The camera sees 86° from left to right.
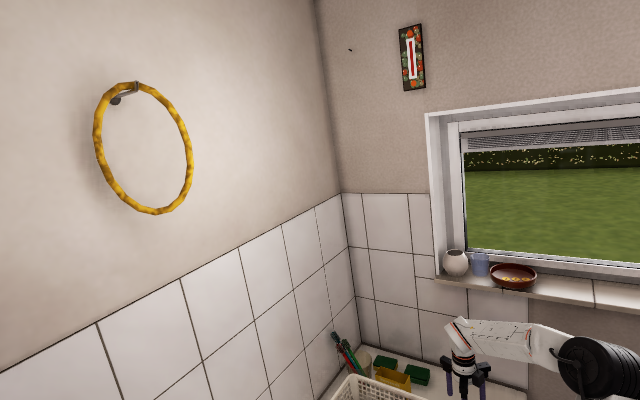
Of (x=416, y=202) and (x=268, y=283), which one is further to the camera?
(x=416, y=202)

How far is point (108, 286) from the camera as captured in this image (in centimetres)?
74.6

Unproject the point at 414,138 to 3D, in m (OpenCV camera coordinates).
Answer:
(0.344, -0.224, 1.256)

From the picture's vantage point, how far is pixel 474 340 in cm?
90.5

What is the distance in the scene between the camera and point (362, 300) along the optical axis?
1606mm

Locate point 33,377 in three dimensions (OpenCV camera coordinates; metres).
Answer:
(-0.529, 0.328, 0.638)

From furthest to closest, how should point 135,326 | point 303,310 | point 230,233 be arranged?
point 303,310, point 230,233, point 135,326

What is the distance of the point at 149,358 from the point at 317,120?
96.2 centimetres

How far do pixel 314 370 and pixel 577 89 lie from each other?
1.29 m

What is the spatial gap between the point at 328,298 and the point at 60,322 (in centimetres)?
95.2

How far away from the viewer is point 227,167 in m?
1.00

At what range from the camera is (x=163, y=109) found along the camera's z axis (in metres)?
0.84

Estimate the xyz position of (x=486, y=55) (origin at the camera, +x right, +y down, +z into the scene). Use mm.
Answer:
(510, -442, 1057)

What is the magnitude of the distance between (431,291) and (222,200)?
0.91m

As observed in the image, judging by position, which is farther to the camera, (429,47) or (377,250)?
(377,250)

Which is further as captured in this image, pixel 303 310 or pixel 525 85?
pixel 303 310

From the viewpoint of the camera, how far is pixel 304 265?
1.30 meters

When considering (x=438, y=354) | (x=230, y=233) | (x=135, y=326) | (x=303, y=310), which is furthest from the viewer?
(x=438, y=354)

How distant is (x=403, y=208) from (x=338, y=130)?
413 mm

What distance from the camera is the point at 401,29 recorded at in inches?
45.83

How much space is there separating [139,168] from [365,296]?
1.14 m

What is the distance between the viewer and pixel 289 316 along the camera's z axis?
1.24m

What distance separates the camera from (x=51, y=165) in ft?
2.16
